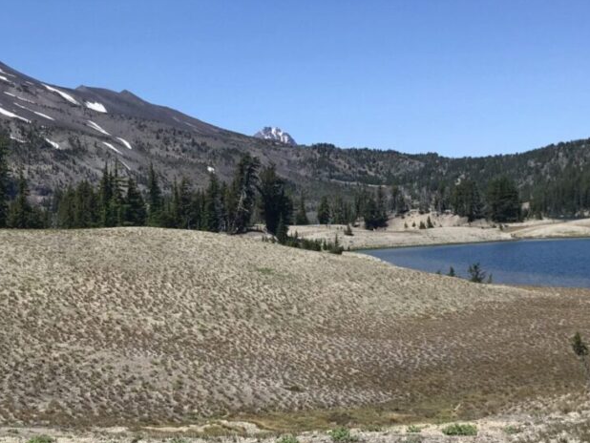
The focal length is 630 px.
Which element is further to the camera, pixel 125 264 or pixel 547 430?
pixel 125 264

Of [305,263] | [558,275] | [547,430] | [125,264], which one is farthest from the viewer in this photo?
[558,275]

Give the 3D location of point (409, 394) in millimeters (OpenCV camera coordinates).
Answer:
(5291, 8228, 30794)

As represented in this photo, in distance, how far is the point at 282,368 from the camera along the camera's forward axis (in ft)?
109

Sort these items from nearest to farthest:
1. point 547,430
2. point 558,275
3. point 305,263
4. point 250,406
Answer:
point 547,430
point 250,406
point 305,263
point 558,275

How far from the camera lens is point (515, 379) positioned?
33317 millimetres

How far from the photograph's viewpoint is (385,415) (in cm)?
2654

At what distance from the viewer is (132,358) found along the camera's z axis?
30864 millimetres

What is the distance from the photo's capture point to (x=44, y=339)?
31063 millimetres

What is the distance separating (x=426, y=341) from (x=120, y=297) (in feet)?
63.5

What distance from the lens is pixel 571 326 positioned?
45.5 metres

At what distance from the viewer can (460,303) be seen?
51732mm

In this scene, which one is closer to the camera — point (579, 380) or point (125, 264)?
point (579, 380)

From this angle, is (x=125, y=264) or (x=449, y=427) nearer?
(x=449, y=427)

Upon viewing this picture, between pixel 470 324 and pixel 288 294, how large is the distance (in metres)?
12.7

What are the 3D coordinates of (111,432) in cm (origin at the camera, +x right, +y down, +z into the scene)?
(-640, 736, 2129)

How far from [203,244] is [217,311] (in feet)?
52.0

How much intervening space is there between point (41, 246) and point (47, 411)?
24.3 m

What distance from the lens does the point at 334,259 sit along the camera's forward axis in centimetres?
6057

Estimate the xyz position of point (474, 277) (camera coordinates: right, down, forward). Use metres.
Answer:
(18.34, 5.89, 68.95)

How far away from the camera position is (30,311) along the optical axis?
3401 centimetres

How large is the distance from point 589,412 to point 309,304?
24485mm

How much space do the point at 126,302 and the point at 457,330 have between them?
71.5 ft
